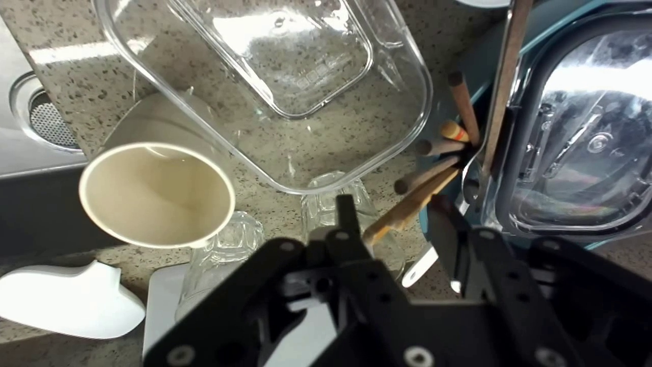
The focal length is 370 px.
Can you tell whether the cream mug is broader than 5 cm? Write 1 for yes and 0 for no.
1
I want to know how far the cream mug is from the camera. Measure in centimetres.
28.9
